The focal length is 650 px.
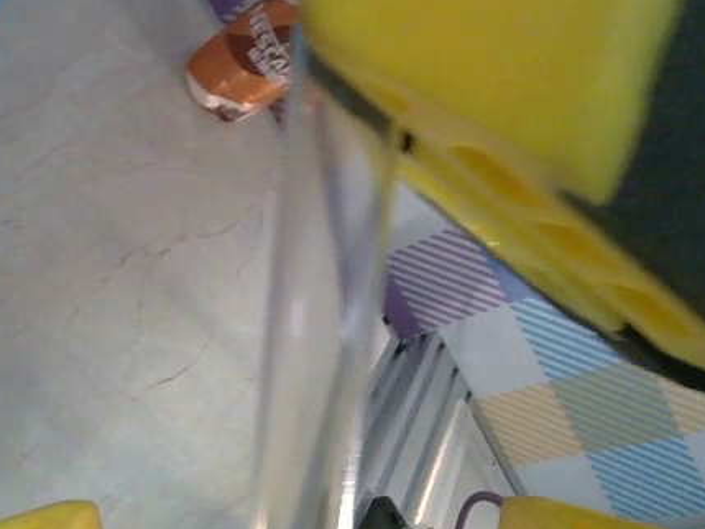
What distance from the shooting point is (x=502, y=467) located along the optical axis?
65.9cm

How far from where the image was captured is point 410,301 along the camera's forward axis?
2.084ft

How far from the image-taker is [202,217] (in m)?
0.401

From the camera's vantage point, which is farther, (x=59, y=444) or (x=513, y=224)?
(x=59, y=444)

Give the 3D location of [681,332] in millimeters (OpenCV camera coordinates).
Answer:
(33, 7, 68)

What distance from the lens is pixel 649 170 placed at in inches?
2.10

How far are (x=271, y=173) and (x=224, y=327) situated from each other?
15.0 centimetres

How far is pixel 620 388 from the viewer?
1.967ft

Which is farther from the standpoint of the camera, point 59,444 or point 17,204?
point 17,204

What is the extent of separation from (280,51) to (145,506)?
10.78 inches

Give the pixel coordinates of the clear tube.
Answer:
[311,385]

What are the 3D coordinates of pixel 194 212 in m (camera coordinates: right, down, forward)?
(-0.098, -0.032, 0.396)

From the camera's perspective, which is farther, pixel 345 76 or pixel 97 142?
pixel 97 142

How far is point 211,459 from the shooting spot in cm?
33.8

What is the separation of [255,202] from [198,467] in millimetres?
197

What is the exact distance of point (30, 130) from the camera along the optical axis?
1.020 feet

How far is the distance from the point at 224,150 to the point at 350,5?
1.286ft

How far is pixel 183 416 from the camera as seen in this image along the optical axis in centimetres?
33.2
